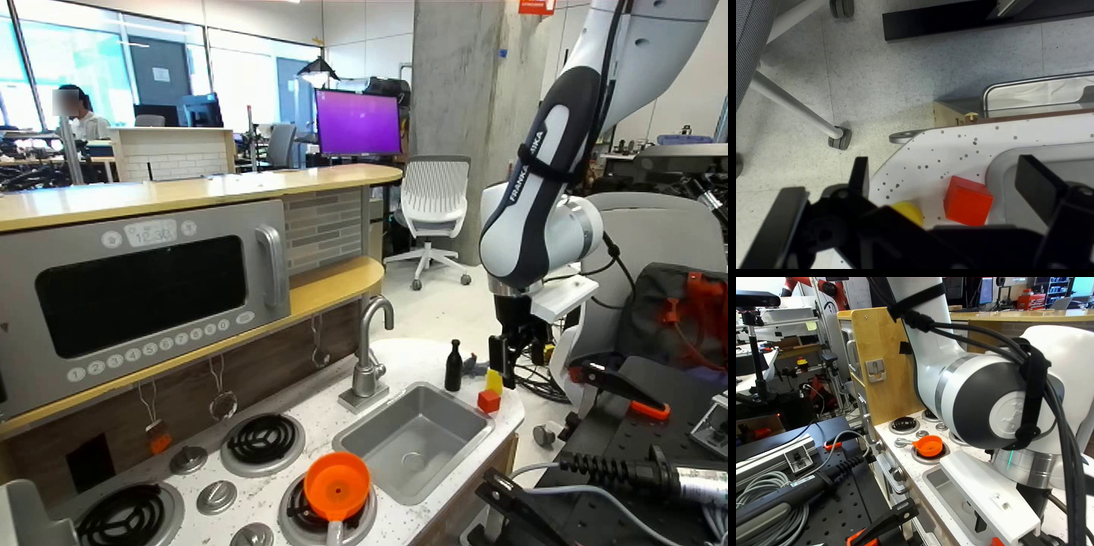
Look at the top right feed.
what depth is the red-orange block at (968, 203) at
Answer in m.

0.204 m

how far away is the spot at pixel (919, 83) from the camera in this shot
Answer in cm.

79.7 cm

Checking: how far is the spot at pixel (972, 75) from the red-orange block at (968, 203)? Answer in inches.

24.9 in

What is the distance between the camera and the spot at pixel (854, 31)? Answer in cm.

78.6 cm

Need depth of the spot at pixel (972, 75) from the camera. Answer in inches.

30.9 in

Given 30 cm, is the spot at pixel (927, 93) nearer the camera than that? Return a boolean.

false

